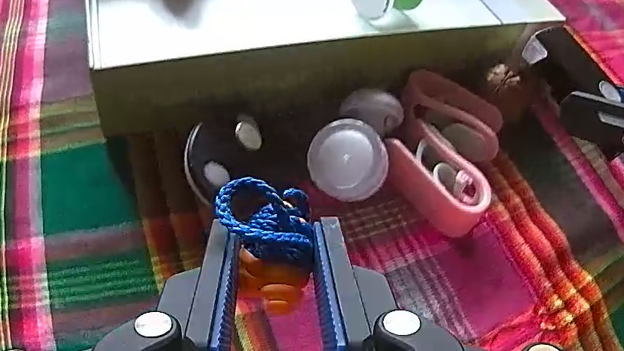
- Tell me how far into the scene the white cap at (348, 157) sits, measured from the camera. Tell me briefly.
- The z-distance from the camera to the white cap at (348, 157) is 160 mm.
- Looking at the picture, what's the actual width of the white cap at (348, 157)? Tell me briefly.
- The white cap at (348, 157) is approximately 29 mm in width.
